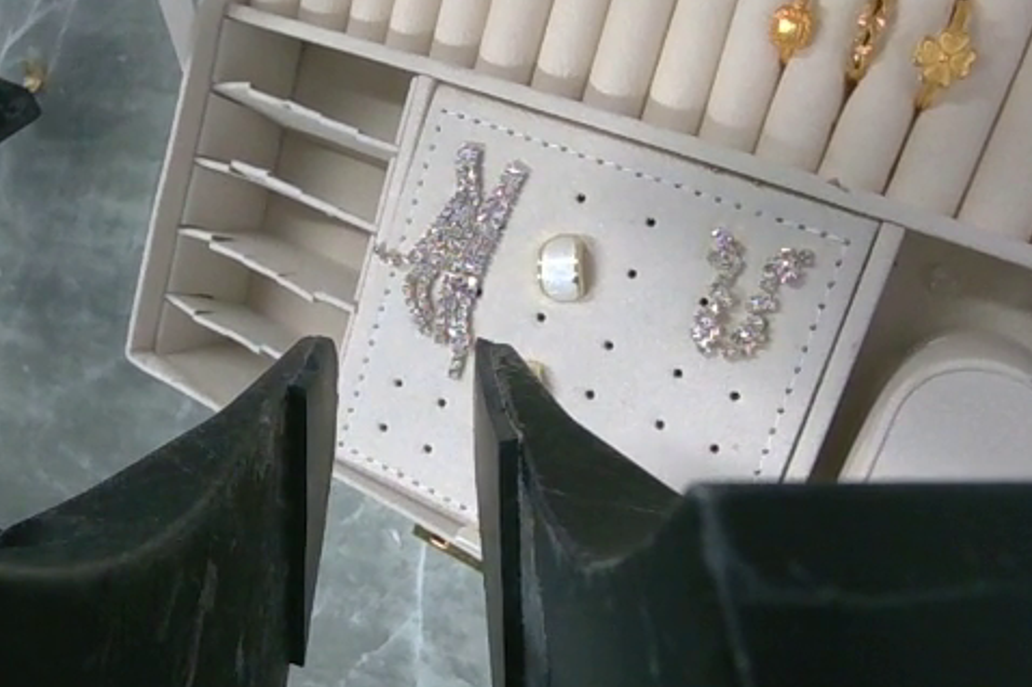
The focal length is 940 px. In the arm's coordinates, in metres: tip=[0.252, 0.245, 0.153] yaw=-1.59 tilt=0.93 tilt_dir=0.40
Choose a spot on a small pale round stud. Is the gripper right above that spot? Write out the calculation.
Small pale round stud: at (566, 251)
Where the gripper would land: (561, 319)
Error right in the picture ~ 0.002 m
Error up in the picture ~ 0.015 m
Picture right, in the arm's axes = (cos(yaw), sin(yaw)) = (cos(-1.59), sin(-1.59)) = (-0.019, -1.000)
Picture up, in the arm's axes = (-sin(yaw), cos(yaw)) = (1.000, -0.019)
Move = error right * picture right + error up * picture up = 0.002 * (-0.019, -1.000) + 0.015 * (1.000, -0.019) = (0.015, -0.002) m
New position = tip + move = (0.252, 0.245) + (0.015, -0.002) = (0.267, 0.243) m
Length of the move = sqrt(0.015**2 + (-0.002)**2) = 0.015 m
Lined up (within 0.02 m)? 0.015 < 0.02, so yes
